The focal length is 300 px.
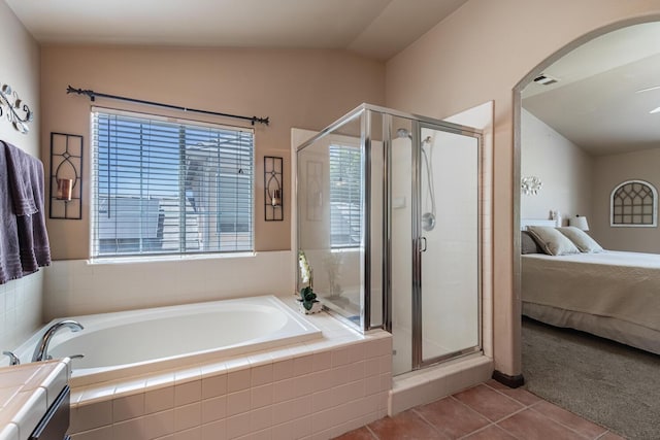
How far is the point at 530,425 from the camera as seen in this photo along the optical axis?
66.3 inches

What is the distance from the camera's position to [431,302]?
227cm

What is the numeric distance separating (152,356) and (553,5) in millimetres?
3345

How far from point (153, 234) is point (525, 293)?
3894 millimetres

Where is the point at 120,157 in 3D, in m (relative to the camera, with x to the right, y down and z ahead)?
(-1.53, -0.46, 2.20)

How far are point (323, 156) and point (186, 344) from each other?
176cm

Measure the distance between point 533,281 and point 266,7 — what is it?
377 cm

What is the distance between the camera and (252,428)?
143cm

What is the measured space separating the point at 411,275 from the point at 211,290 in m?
1.57

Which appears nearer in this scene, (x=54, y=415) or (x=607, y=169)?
(x=54, y=415)

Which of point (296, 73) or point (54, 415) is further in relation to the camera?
point (296, 73)

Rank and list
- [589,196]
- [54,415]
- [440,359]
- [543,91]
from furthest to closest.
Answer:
[589,196] → [543,91] → [440,359] → [54,415]

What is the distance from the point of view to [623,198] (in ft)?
19.4

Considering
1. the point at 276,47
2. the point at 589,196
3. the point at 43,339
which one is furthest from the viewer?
the point at 589,196

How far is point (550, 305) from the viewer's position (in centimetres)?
328

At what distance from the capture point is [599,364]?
242 cm

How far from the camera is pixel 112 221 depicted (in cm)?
218

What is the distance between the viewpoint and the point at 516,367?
206cm

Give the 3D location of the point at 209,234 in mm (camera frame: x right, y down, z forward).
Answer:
(-989, 119, 2488)

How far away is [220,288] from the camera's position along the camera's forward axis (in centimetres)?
246

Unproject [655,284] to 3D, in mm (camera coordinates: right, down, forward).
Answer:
(2780, 555, 2582)

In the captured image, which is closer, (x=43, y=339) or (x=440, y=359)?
(x=43, y=339)

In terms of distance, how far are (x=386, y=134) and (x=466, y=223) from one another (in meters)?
0.95
